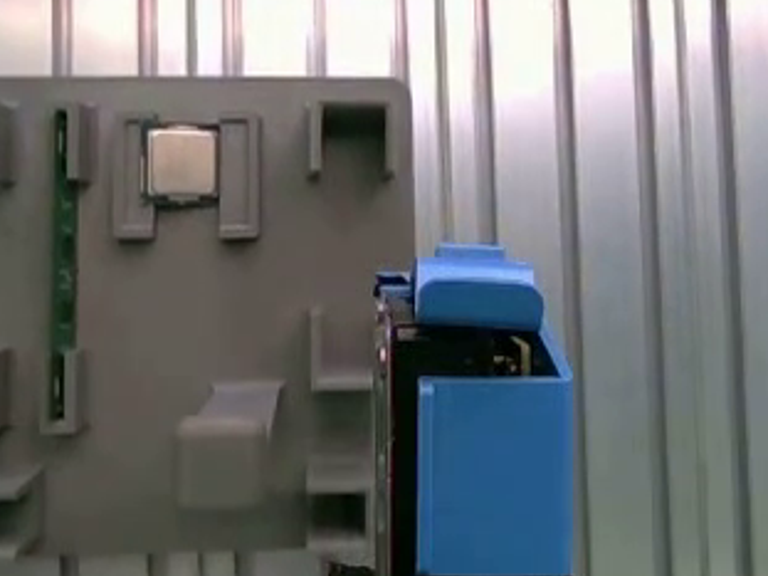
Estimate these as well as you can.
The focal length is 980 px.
### Tell me if the processor chip would slide into a 20 millimeters opening without touching the sides. True or false?
false

### How far off is the disk at pixel x=492, y=438 from the processor chip at pixel x=186, y=166? Answer in millimeters.
344

